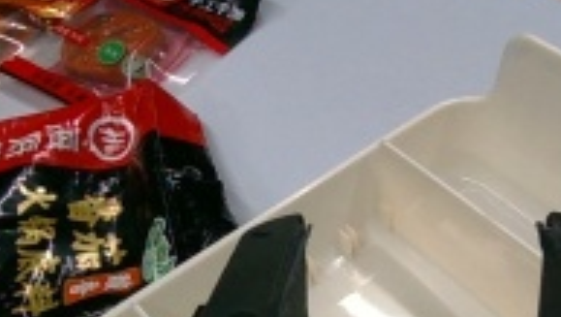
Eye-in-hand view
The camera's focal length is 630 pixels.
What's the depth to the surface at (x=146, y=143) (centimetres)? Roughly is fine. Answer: Approx. 34 centimetres
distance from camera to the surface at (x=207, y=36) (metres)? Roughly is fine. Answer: Approx. 0.44 metres
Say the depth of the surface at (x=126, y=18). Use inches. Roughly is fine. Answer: Approx. 17 inches
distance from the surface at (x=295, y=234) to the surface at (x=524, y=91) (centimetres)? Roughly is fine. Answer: Approx. 21 centimetres
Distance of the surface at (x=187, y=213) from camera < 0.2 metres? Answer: No
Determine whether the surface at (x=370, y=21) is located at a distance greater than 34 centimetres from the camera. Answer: Yes
